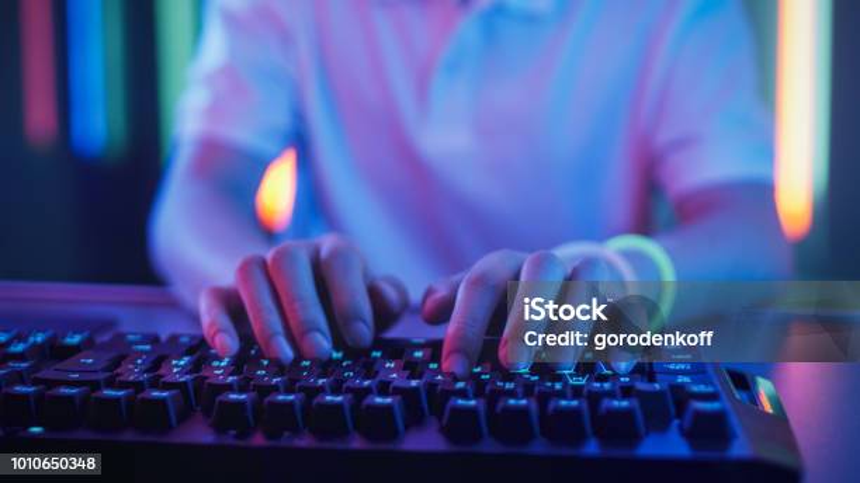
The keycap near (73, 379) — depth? Approximately 484 millimeters
